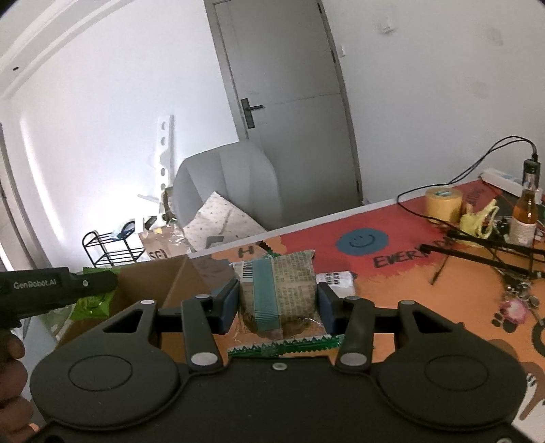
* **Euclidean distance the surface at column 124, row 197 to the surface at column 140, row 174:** 259 mm
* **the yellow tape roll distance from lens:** 402 mm
